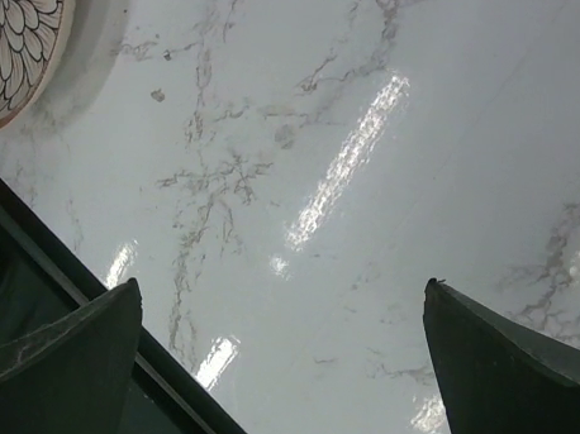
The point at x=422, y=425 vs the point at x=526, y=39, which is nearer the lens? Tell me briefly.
It's the point at x=526, y=39.
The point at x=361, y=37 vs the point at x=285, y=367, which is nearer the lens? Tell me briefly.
It's the point at x=361, y=37.
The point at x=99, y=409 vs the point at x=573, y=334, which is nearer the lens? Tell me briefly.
It's the point at x=99, y=409.
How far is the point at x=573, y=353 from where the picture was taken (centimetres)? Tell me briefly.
Its depth is about 9.1 cm.
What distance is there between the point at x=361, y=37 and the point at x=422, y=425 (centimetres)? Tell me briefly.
roughly 20.4 cm
